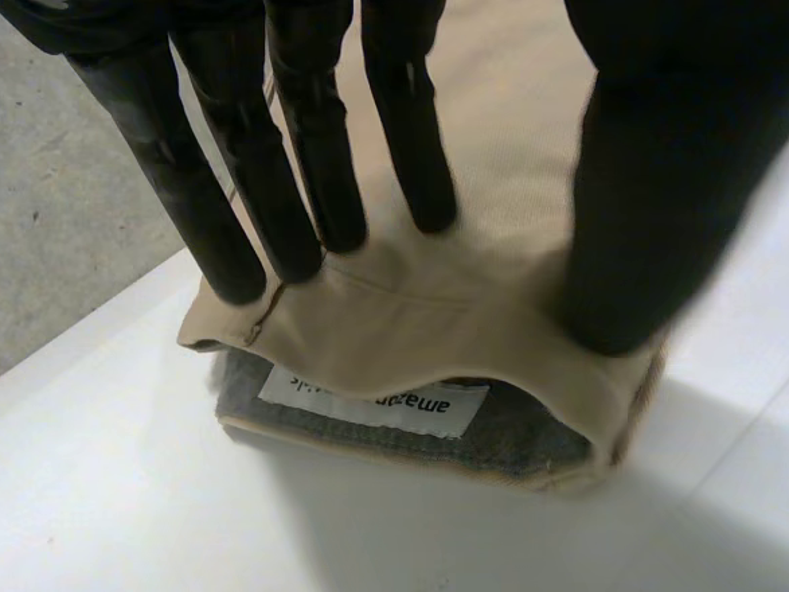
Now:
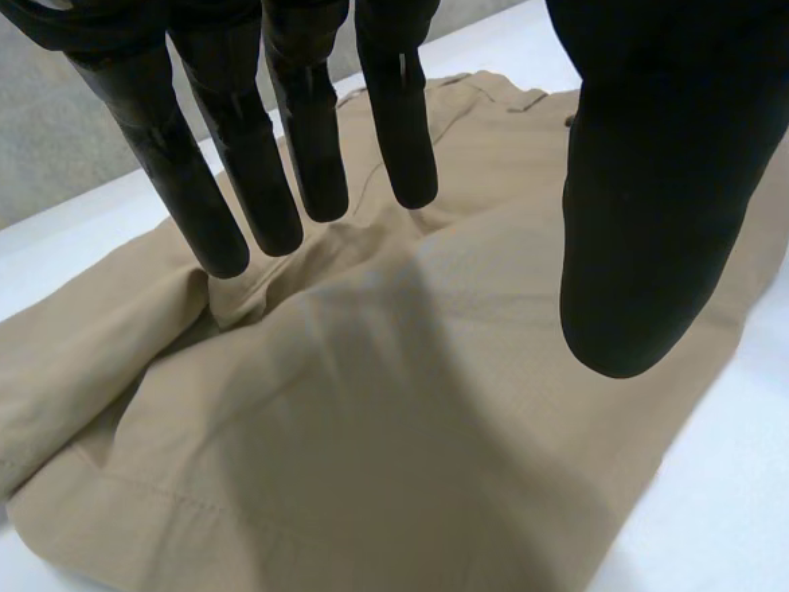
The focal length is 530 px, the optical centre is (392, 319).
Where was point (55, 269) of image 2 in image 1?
out of view
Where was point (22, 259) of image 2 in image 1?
out of view
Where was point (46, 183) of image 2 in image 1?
out of view
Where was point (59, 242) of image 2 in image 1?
out of view
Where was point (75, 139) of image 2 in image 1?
out of view
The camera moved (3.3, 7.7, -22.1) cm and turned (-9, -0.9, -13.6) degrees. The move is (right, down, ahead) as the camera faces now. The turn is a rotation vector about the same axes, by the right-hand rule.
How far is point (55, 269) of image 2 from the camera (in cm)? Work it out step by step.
Match in image 1: out of view, so can't triangulate
Estimated depth ≈ 55.7 cm
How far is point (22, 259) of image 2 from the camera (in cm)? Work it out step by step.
Match in image 1: out of view, so can't triangulate
Estimated depth ≈ 60.3 cm
